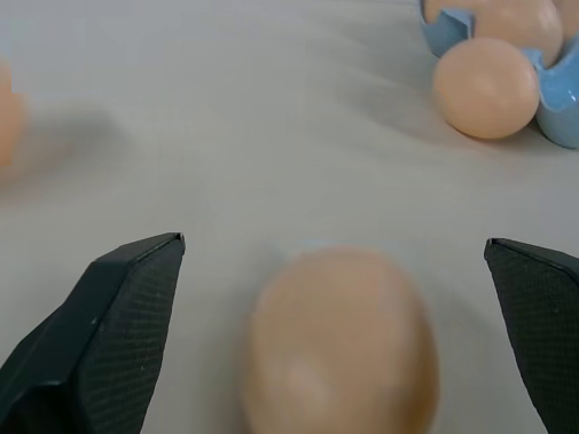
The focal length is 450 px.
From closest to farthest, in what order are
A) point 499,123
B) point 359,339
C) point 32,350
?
point 32,350 → point 359,339 → point 499,123

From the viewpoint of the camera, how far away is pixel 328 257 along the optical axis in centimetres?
10.7

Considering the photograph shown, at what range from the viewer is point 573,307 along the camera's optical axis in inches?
2.76

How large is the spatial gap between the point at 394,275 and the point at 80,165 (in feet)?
0.386

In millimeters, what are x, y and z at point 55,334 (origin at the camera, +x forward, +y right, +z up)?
(63, -32, -16)

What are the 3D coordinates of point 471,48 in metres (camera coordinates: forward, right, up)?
(0.188, 0.077, 0.071)

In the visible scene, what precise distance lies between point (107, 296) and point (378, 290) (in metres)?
0.056

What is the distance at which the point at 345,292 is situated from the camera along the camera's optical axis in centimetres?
9.6

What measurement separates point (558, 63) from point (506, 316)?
0.166 m

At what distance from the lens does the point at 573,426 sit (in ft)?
0.226

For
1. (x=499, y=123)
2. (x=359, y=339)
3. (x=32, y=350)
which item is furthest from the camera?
(x=499, y=123)

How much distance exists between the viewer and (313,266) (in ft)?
0.342

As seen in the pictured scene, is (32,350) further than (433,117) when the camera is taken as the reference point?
No

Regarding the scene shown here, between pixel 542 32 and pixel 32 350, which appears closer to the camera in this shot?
pixel 32 350

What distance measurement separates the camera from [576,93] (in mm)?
199

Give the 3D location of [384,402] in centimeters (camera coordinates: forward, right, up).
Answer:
(8.1, 1.7, -3.4)

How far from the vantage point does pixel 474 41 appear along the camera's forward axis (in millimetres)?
190

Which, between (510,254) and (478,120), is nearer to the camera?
(510,254)

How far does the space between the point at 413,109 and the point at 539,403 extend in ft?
0.522

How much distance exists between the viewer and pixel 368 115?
0.205 m

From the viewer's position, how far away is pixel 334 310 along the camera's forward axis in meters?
0.093

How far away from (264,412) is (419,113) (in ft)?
0.540
